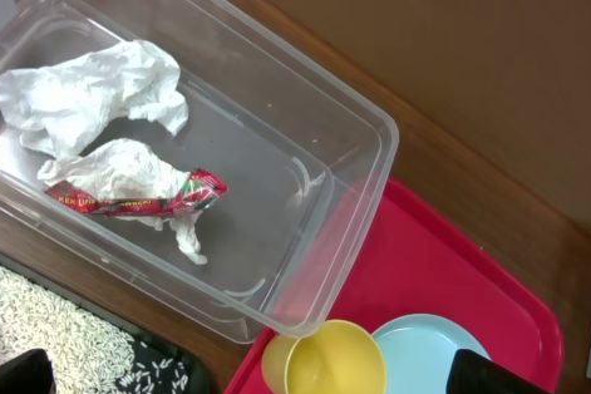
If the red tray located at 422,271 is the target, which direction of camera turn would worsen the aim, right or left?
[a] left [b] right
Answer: a
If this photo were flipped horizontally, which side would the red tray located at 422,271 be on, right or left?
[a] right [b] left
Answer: b
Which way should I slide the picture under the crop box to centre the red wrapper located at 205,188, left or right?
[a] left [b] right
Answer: b
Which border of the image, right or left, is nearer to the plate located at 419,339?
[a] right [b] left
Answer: a
